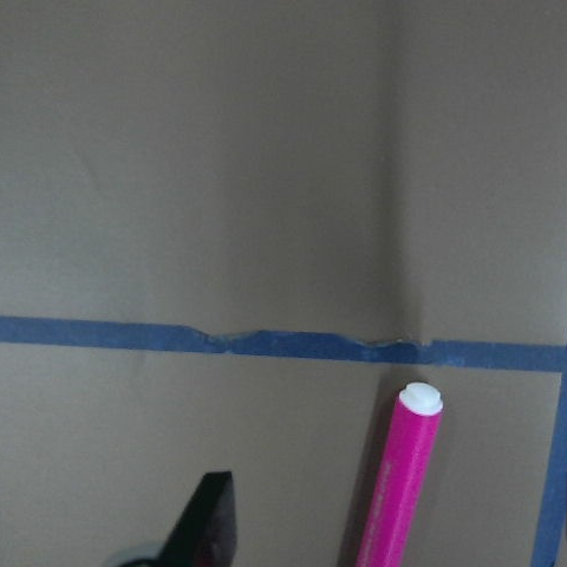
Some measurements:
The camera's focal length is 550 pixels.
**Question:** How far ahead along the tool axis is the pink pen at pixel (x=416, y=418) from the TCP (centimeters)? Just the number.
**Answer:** 2.7

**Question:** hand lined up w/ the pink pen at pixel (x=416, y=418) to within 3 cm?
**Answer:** yes

